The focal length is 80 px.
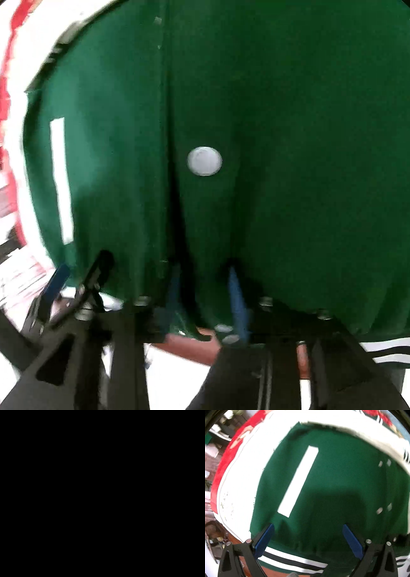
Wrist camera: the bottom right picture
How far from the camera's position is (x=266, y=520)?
6.22 inches

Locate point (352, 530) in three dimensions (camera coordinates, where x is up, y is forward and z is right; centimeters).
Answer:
(-4.4, 8.5, 5.6)

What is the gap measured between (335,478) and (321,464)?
0.136 ft

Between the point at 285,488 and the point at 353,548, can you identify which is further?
the point at 285,488

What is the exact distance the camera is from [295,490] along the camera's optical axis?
16.8 cm

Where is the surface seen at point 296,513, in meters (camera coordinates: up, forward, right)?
(-0.038, 0.158, -0.021)

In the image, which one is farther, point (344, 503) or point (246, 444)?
point (246, 444)

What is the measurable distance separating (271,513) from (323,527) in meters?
0.109

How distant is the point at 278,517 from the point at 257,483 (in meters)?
0.115

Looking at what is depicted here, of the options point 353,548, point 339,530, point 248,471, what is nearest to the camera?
point 353,548

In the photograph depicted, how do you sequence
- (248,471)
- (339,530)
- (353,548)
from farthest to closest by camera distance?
(248,471) → (339,530) → (353,548)

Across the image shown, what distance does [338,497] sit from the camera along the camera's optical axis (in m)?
0.158

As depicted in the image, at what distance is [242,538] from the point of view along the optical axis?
0.182 m

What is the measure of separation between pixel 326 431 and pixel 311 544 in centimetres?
29.3

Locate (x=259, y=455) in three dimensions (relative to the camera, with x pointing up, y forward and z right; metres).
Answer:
(0.120, 0.213, -0.148)

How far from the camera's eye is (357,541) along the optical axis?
2.53 inches

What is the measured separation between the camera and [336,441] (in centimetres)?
18.4

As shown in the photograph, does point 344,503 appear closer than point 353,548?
No

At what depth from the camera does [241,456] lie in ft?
0.758

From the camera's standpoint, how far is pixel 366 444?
0.175 metres

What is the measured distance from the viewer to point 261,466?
204mm

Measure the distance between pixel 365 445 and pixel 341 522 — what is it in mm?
229

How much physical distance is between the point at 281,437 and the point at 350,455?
0.212 metres
